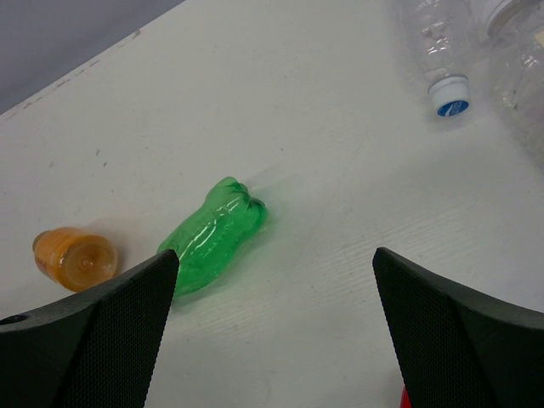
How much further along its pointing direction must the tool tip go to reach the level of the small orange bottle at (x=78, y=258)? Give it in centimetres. Roughly 10.1 centimetres
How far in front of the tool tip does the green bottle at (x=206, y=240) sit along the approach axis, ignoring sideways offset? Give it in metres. Roughly 0.099 metres
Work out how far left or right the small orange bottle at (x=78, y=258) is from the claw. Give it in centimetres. 20.9 centimetres to the left
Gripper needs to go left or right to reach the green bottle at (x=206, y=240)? Left
